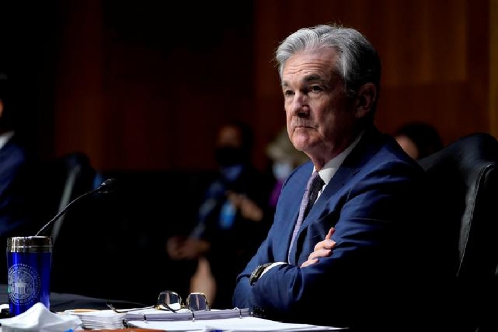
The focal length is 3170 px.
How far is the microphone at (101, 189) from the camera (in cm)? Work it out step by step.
Edges: (35, 233), (115, 182)
Actual span across the view ≈ 15.1 cm
Span in the image = √((115 − 35)² + (233 − 182)²) = 95 px
Depth = focal length × actual span / span in the image = 3170 × 15.1 / 95 = 503.9 cm
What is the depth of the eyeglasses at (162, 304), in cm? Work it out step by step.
Edges: (106, 303), (208, 300)
Actual span across the view ≈ 16.2 cm
Span in the image = √((208 − 106)² + (303 − 300)²) = 102 px
Depth = focal length × actual span / span in the image = 3170 × 16.2 / 102 = 503.5 cm
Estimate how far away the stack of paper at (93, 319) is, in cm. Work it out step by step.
Edges: (63, 313), (124, 313)
Actual span across the view ≈ 9.2 cm
Span in the image = 124 − 63 = 61 px
Depth = focal length × actual span / span in the image = 3170 × 9.2 / 61 = 478.1 cm
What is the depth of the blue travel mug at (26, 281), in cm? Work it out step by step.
Edges: (16, 236), (16, 315)
Actual span across the view ≈ 12.2 cm
Span in the image = 315 − 236 = 79 px
Depth = focal length × actual span / span in the image = 3170 × 12.2 / 79 = 489.5 cm
